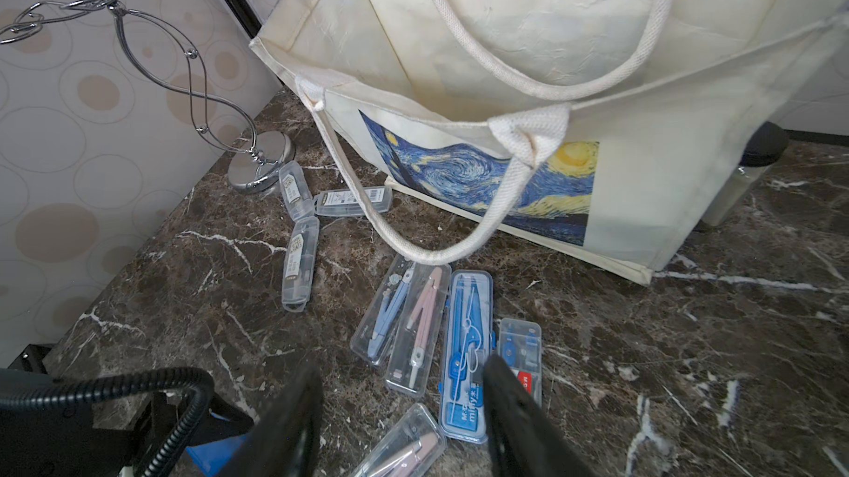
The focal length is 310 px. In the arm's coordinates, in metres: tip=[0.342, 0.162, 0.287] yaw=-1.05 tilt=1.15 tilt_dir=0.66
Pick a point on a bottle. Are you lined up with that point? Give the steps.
Bottle: at (738, 190)
Spot straight below the gripper: (484, 434)
Error right in the picture ≈ 0.267 m
Error up in the picture ≈ 0.170 m
Picture right, in the arm's axes = (cos(yaw), sin(yaw)) = (cos(-1.05), sin(-1.05)) = (0.498, -0.867)
Picture up, in the arm's axes = (-sin(yaw), cos(yaw)) = (0.867, 0.498)
Move = error right * picture right + error up * picture up = 0.267 * (0.498, -0.867) + 0.170 * (0.867, 0.498) = (0.280, -0.147) m
Goal = tip + move = (0.342, 0.162) + (0.280, -0.147) = (0.622, 0.015) m
Length of the move = sqrt(0.280^2 + (-0.147)^2) = 0.316 m
Lined up (within 0.02 m)? 0.316 >= 0.02, so no
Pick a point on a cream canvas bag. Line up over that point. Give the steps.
Cream canvas bag: at (536, 40)
Spot straight below the gripper: (484, 434)
Error right in the picture ≈ 0.110 m
Error up in the picture ≈ 0.283 m
Picture right, in the arm's axes = (cos(yaw), sin(yaw)) = (cos(-1.05), sin(-1.05)) = (0.498, -0.867)
Picture up, in the arm's axes = (-sin(yaw), cos(yaw)) = (0.867, 0.498)
Move = error right * picture right + error up * picture up = 0.110 * (0.498, -0.867) + 0.283 * (0.867, 0.498) = (0.300, 0.046) m
Goal = tip + move = (0.342, 0.162) + (0.300, 0.046) = (0.642, 0.208) m
Length of the move = sqrt(0.300^2 + 0.046^2) = 0.304 m
Already lined up (within 0.02 m)? 0.304 >= 0.02, so no
